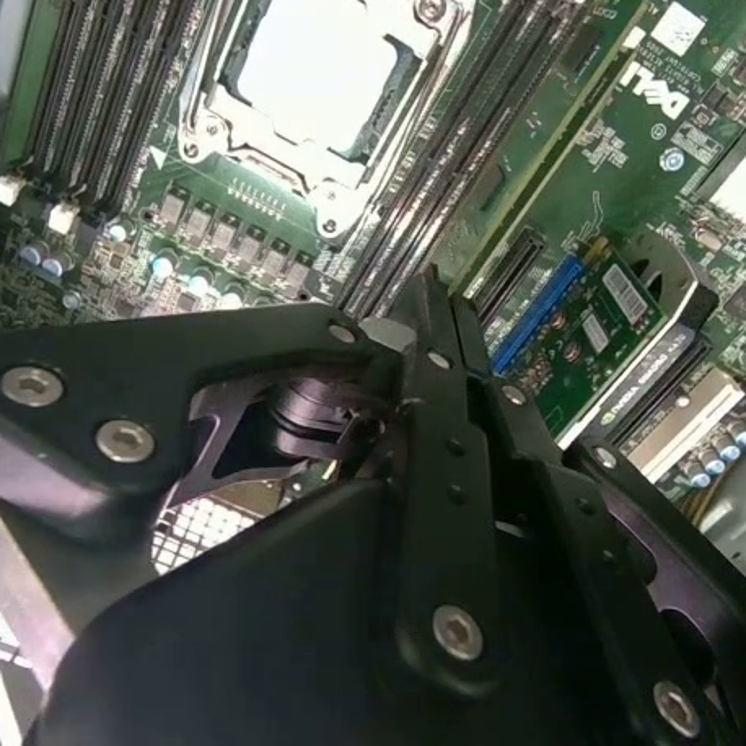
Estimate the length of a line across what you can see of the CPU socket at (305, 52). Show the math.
Actual size ≈ 7.0 cm
Endpoints: (230, 15), (427, 114)
Apparent size = sqrt((427 - 230)^2 + (114 - 15)^2) = 220 px
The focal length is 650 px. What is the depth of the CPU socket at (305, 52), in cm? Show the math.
Depth = focal length * actual size / apparent size = 650 * 7.0 / 220 = 20.7 cm
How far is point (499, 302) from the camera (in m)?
0.254
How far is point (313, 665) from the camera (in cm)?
6.2
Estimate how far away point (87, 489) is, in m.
0.066
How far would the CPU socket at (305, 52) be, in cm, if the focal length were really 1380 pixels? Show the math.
Depth = focal length * actual size / apparent size = 1380 * 7.0 / 220 = 43.9 cm
